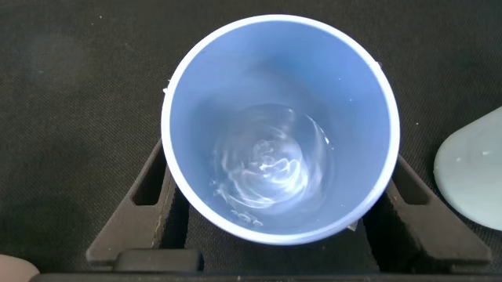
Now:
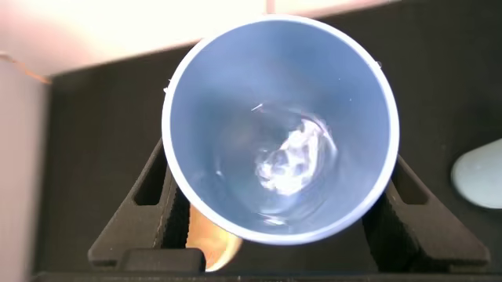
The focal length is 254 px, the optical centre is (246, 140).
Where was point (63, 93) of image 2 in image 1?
out of view
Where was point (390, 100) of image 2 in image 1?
on the gripper
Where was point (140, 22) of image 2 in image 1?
out of view
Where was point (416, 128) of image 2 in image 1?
hidden
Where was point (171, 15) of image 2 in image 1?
out of view
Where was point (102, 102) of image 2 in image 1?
out of view
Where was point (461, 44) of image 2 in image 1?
out of view
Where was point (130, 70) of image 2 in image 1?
out of view
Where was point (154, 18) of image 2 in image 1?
out of view
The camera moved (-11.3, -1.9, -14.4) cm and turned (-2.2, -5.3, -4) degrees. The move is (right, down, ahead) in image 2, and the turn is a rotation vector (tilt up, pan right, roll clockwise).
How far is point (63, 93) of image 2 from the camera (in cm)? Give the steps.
Same point in image 1: out of view, so can't triangulate
Depth ≈ 42.3 cm
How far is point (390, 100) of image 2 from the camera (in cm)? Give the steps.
Same point in image 1: it moves with the camera, so can't triangulate
Depth ≈ 7.7 cm
